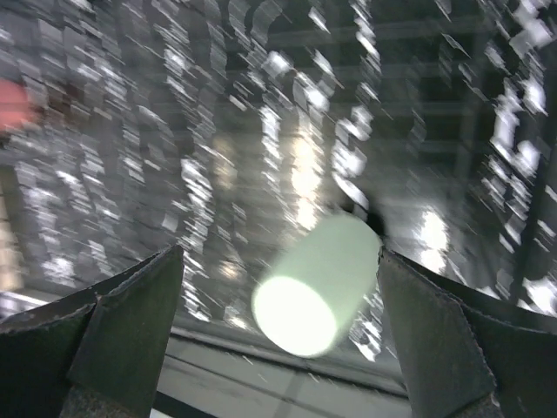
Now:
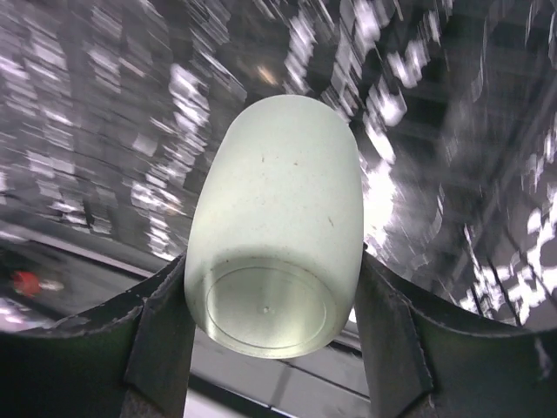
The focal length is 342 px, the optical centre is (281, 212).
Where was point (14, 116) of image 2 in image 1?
[75, 216]
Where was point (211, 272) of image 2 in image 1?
moved
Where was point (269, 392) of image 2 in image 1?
out of view
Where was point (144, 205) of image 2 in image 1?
hidden
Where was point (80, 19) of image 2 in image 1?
[113, 137]
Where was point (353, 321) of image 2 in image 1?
[370, 359]
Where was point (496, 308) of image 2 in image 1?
hidden
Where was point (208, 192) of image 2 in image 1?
moved
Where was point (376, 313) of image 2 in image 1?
on the gripper
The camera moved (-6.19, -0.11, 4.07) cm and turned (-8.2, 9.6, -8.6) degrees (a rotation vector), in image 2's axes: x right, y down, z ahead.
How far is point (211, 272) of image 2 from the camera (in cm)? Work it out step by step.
In image 1: it moved, so can't triangulate
Estimated depth ≈ 10.2 cm
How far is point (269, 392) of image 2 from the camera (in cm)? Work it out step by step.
In image 1: out of view, so can't triangulate
Estimated depth ≈ 40.6 cm
